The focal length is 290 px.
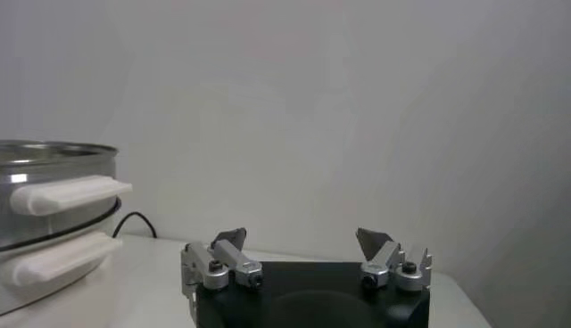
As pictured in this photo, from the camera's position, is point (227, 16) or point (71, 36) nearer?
point (227, 16)

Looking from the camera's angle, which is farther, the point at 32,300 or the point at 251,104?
the point at 251,104

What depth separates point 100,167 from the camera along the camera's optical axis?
32.2cm

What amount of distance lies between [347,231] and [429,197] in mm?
167

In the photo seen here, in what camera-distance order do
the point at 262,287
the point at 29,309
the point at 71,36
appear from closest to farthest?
the point at 262,287, the point at 29,309, the point at 71,36

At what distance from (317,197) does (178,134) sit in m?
0.317

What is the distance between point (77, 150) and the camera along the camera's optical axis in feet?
1.423

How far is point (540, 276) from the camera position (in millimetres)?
539

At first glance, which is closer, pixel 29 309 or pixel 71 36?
pixel 29 309

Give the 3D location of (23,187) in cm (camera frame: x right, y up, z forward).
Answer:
(-22.2, -1.9, 24.2)

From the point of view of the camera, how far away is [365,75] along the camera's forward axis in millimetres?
530

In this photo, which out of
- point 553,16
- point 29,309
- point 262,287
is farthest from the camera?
point 553,16

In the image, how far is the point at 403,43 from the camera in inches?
20.21

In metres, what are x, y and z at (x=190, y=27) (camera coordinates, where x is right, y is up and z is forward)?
(-0.197, 0.277, 0.582)

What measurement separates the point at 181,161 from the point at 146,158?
0.084 metres

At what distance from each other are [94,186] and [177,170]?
1.128 feet

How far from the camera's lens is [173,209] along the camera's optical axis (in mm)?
636

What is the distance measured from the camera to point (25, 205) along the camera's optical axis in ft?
0.773

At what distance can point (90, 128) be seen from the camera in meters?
0.657

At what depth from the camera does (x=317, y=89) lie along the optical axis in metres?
0.548

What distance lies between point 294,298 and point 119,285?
0.445 meters

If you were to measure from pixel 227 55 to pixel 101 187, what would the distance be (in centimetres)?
37.7

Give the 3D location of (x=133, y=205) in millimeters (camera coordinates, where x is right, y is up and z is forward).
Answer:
(-350, -90, 654)
